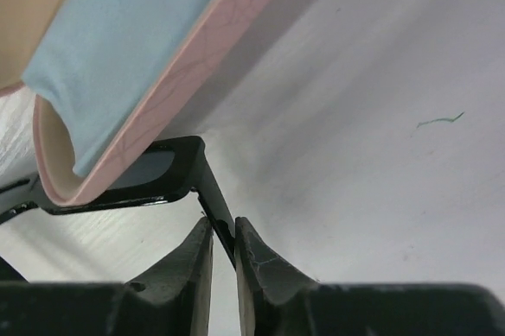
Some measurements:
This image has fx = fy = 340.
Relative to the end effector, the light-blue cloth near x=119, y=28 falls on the left.
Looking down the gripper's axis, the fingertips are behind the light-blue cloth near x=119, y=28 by 2.3 centimeters.
